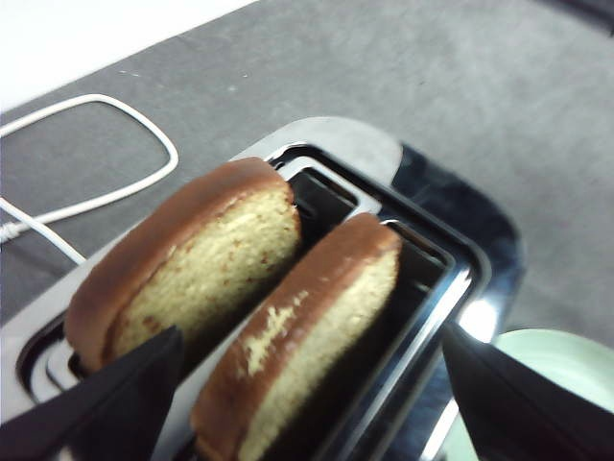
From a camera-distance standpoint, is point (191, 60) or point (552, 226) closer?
point (552, 226)

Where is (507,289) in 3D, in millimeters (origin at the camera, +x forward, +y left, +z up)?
(201, -88, -27)

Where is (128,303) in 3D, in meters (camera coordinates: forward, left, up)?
(0.142, 0.060, -0.023)

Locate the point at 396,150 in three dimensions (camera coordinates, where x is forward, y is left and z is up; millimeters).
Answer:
(244, -46, 45)

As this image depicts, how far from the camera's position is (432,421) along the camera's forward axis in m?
0.162

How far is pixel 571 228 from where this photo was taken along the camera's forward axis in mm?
478

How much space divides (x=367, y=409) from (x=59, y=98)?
51.8 cm

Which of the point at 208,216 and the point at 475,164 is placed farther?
the point at 475,164

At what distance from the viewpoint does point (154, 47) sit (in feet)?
1.924

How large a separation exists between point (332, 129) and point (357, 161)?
0.029 meters

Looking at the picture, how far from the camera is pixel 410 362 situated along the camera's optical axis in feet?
0.567

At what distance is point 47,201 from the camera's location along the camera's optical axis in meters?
0.422

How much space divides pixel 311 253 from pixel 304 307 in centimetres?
2.4

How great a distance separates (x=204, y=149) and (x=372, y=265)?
37.4 cm

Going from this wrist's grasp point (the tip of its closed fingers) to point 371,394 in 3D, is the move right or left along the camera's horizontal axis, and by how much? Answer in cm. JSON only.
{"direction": "right", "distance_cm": 2.1}

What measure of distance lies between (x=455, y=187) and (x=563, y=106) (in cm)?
49.3

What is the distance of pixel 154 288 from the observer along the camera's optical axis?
147mm

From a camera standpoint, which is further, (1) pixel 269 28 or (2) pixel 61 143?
(1) pixel 269 28

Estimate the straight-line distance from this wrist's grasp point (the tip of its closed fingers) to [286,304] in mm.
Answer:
18

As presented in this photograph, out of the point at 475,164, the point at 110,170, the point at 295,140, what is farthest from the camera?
the point at 475,164

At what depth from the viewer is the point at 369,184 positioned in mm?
225

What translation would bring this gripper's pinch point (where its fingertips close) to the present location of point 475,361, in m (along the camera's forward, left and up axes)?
(-0.024, -0.036, 0.000)

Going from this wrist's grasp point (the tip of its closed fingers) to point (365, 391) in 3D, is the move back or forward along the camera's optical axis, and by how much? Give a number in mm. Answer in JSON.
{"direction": "forward", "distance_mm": 42}

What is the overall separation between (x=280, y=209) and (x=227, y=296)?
0.043 metres

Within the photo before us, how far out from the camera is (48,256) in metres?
0.389

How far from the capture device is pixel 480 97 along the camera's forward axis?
1.975 ft

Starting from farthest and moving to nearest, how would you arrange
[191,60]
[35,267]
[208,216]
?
[191,60] → [35,267] → [208,216]
